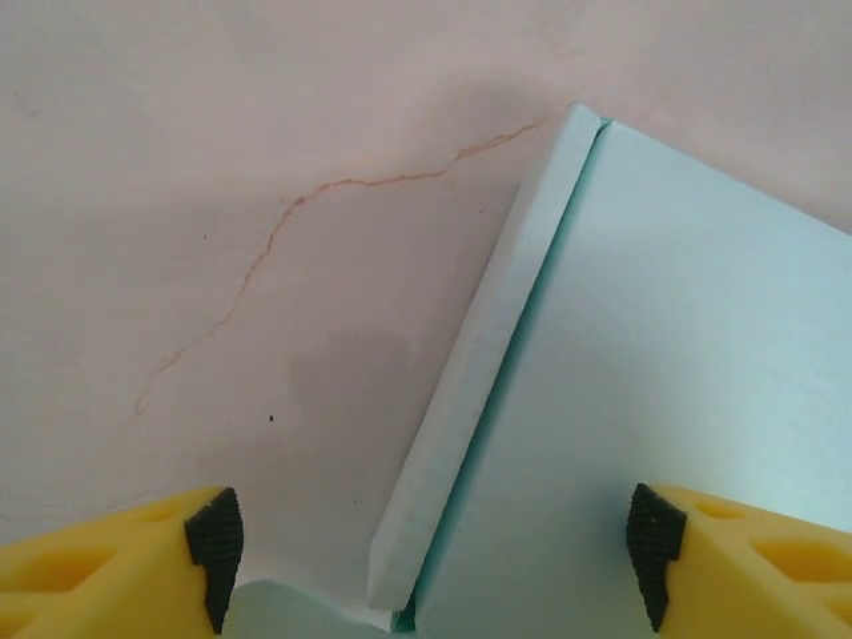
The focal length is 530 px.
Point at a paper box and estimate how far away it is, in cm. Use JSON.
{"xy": [692, 373], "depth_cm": 10.2}
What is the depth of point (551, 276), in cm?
10.0
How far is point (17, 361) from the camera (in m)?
0.12
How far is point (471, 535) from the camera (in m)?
0.10
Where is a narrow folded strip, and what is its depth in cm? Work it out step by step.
Location: (466, 386)
Edges: (373, 611), (581, 105)
Span in pixels = √((581 − 373)² + (611 − 105)²) = 547 px
Actual span ≈ 10.7 cm
Depth = focal length × actual span / span in pixels = 530 × 10.7 / 547 = 10.4 cm
